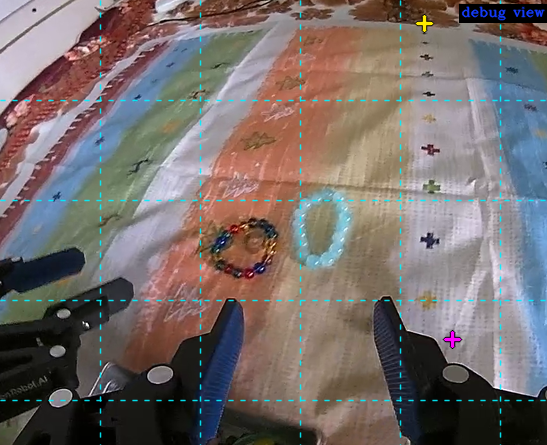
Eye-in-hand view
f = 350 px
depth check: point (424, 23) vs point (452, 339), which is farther Point (424, 23) is further.
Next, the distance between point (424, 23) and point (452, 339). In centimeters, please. Close to 60.6 cm.
